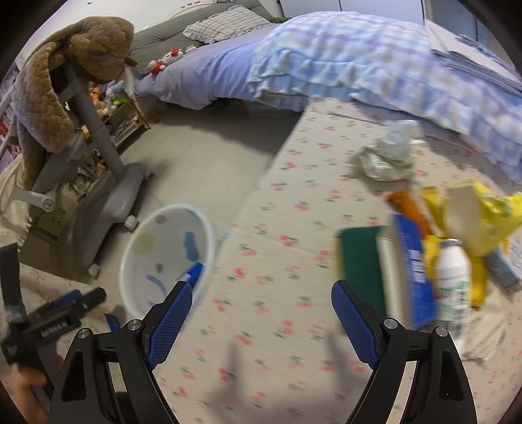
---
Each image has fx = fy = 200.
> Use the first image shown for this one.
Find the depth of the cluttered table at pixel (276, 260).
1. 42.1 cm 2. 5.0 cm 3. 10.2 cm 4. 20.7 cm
4
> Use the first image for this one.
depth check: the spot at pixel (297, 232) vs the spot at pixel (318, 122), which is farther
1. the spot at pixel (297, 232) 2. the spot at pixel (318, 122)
2
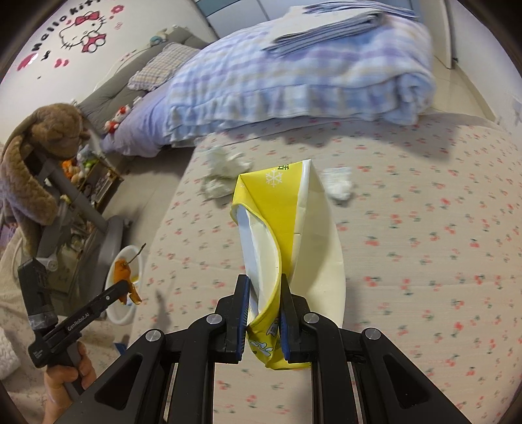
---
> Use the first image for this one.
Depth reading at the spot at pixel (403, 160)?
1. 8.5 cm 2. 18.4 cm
2
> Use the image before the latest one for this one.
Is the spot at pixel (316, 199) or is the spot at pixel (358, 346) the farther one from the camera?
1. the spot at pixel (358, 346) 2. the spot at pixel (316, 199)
2
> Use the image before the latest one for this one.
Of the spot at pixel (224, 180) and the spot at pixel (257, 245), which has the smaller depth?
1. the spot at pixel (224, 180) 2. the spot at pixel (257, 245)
2
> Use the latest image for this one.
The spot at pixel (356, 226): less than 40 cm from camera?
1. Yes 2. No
1
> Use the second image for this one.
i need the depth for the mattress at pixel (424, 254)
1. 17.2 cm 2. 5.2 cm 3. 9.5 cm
1
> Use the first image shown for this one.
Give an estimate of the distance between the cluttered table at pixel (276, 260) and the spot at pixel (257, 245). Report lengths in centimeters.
2.8 cm
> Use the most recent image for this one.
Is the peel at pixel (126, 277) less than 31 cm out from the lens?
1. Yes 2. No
1
